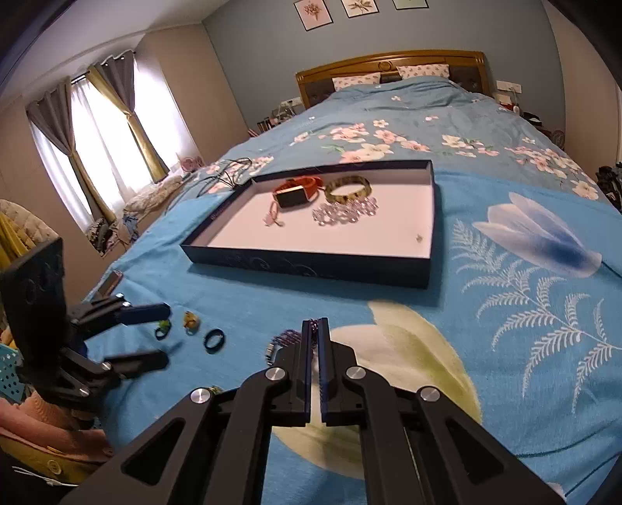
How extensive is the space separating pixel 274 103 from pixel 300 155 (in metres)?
2.277

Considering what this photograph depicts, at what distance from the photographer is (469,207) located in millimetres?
212

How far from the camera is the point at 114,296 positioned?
0.612 ft

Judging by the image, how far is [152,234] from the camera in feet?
1.496

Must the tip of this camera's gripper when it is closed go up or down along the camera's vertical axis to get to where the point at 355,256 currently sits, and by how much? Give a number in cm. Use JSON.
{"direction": "up", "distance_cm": 4.6}

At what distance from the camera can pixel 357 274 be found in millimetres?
185

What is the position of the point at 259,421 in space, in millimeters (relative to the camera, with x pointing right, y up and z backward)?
(-15, -42, -56)

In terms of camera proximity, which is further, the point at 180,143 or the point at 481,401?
the point at 180,143

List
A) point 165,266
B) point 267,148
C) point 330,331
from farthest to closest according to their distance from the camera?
point 267,148 > point 165,266 > point 330,331

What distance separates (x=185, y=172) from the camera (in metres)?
2.205

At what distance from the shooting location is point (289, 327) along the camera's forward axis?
18.2 centimetres

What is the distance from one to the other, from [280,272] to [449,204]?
0.195 metres

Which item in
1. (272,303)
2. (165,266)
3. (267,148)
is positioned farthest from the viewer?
(267,148)

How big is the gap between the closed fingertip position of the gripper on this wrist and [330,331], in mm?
42

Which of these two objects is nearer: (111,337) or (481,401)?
(481,401)

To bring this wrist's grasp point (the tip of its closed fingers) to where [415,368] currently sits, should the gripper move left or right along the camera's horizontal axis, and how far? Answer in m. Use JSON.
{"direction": "right", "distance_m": 0.062}

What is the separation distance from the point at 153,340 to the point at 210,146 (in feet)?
8.707

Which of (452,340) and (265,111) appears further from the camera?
(265,111)

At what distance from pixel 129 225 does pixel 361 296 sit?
223.8 cm

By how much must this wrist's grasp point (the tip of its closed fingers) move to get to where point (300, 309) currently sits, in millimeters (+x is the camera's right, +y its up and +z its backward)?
(-11, 4, -63)

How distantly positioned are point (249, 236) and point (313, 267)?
0.438ft

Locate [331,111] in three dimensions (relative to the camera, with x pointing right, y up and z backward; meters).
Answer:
(0.127, 1.052, -1.343)

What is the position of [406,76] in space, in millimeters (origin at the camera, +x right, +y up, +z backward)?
(748, 1530, -1326)

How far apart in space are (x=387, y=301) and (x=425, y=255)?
0.057m

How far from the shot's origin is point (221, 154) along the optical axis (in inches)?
93.92

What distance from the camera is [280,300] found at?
0.674ft

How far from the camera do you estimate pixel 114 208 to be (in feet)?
5.679
